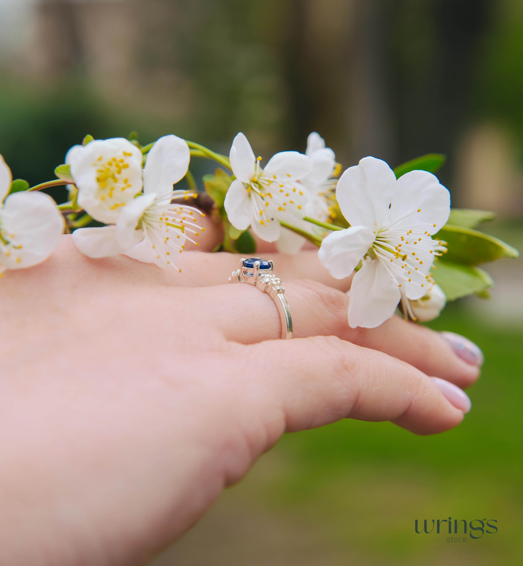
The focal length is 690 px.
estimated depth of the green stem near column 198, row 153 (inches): 6
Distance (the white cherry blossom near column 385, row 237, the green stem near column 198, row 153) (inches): 2
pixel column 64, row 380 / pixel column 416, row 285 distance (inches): 3
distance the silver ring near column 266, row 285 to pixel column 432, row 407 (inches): 2
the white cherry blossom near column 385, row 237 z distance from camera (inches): 6
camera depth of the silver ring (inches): 6
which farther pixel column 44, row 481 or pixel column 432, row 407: pixel column 432, row 407
